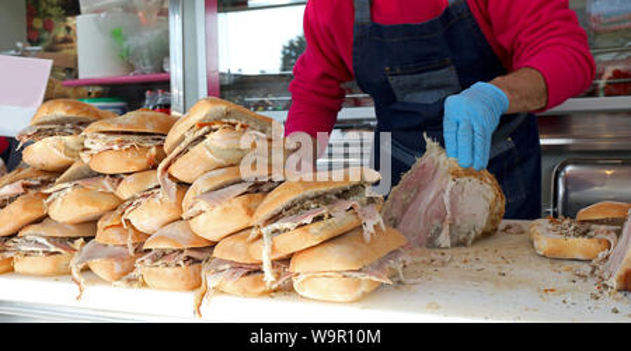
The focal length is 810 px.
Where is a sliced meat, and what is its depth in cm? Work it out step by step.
Position in the image: (443, 202)
Edge pixels: (386, 201), (504, 204)
Span in the image = sqrt((504 - 386)^2 + (204 - 201)^2) = 118 px
True span ≈ 18.1 cm
Distance = focal length * true span / span in the image = 810 * 18.1 / 118 = 124.2 cm
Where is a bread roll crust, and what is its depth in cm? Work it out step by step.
Position in the image: (347, 252)
Edge pixels: (289, 266), (404, 237)
Span in the image = sqrt((404 - 289)^2 + (266 - 237)^2) = 119 px
True span ≈ 13.3 cm
Distance = focal length * true span / span in the image = 810 * 13.3 / 119 = 90.5 cm
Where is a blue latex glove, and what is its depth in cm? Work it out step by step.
Position in the image: (473, 124)
Edge pixels: (460, 166), (485, 83)
Span in the image = sqrt((485 - 460)^2 + (166 - 83)^2) = 87 px
True span ≈ 12.4 cm
Distance = focal length * true span / span in the image = 810 * 12.4 / 87 = 115.4 cm
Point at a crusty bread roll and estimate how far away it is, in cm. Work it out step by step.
Position in the image: (317, 225)
Edge pixels: (248, 249), (379, 177)
Span in the image = sqrt((379 - 248)^2 + (249 - 177)^2) = 149 px
True span ≈ 17.0 cm
Distance = focal length * true span / span in the image = 810 * 17.0 / 149 = 92.4 cm
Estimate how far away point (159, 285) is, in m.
0.990
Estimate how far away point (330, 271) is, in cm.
90.1
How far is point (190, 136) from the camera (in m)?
0.985
